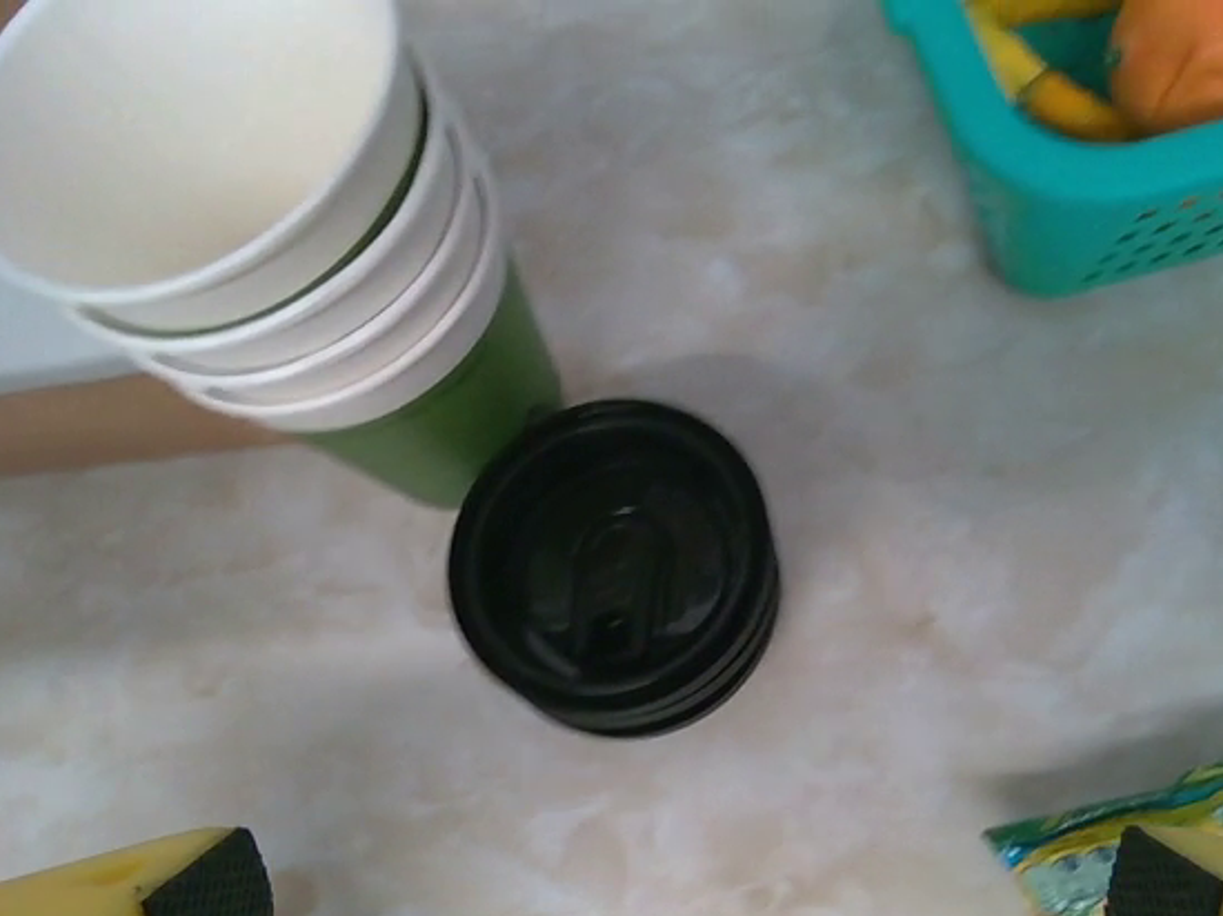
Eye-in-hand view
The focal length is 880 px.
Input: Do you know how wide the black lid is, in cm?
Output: approximately 9cm
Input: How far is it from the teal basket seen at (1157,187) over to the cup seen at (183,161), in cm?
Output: approximately 22cm
